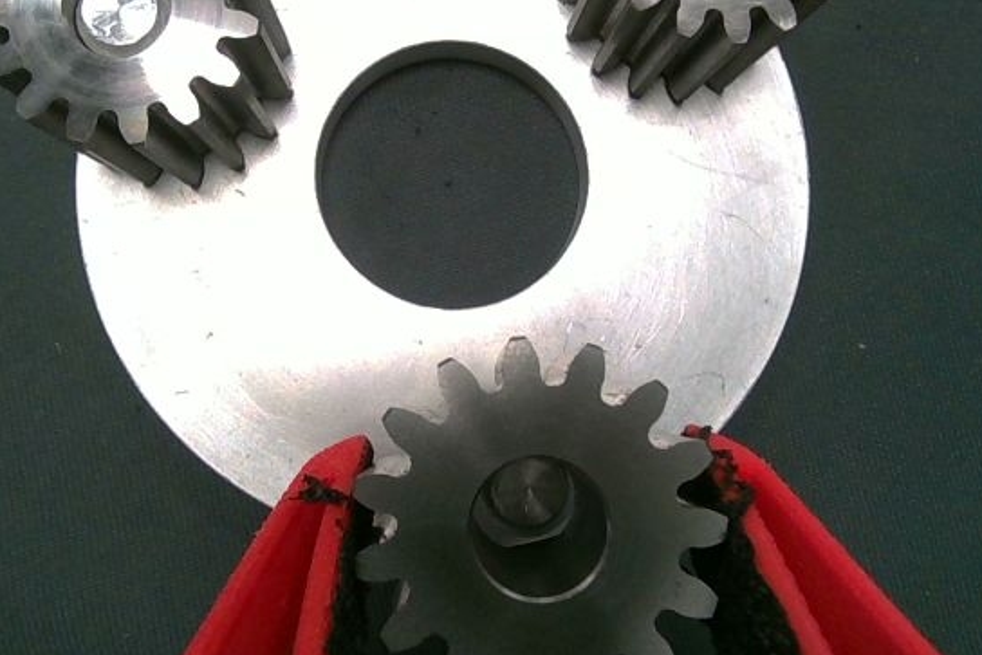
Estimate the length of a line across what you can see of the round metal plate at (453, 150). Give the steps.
Actual size: about 13.3 cm
Opposite edges: (80, 214), (791, 93)
Size in pixels = sqrt((791 - 80)^2 + (214 - 93)^2) = 721 px
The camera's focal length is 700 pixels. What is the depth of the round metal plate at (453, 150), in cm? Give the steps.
Depth = focal length * actual size / size in pixels = 700 * 13.3 / 721 = 12.9 cm
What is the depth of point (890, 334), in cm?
13.6
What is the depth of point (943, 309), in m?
0.14
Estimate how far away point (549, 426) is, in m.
0.08
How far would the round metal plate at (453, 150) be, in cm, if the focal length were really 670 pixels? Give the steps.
Depth = focal length * actual size / size in pixels = 670 * 13.3 / 721 = 12.4 cm
